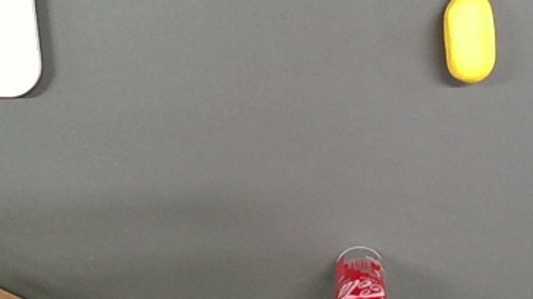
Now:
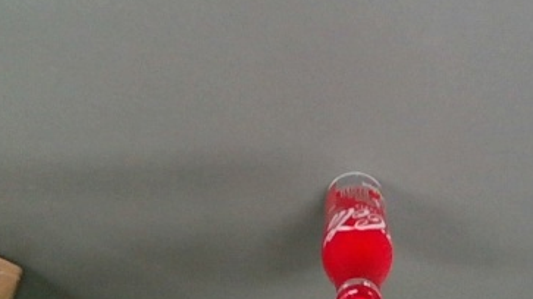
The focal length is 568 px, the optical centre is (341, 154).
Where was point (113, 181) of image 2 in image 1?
[160, 253]
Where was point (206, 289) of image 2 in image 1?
out of view
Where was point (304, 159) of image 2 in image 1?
[317, 235]
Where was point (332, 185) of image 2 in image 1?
[340, 257]
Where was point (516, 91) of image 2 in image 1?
[489, 181]
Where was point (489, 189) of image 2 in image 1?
[470, 261]
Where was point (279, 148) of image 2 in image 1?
[297, 227]
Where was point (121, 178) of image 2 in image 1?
[166, 251]
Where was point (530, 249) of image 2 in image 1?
out of view
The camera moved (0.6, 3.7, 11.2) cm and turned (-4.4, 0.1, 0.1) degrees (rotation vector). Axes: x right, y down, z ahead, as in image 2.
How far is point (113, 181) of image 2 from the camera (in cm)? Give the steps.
Match in image 1: (160, 253)
Lens distortion: small
Corrected for the turn = (160, 253) rotated by (4.4, -0.1, -0.1) degrees = (161, 209)
Disparity in x = 161 - 113 = 48 px
Pixels from centre = 161 - 341 = -180 px
Depth = (focal length * move right - pixels from centre * move ahead) / disparity = (568 * 0.6 - (-180) * 11.2) / 48 = (340.8 - (-2016)) / 48 = 2356.8 / 48 = 49.1 cm
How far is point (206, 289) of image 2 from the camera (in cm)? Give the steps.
Match in image 1: out of view, so can't triangulate
Estimated depth ≈ 52.5 cm
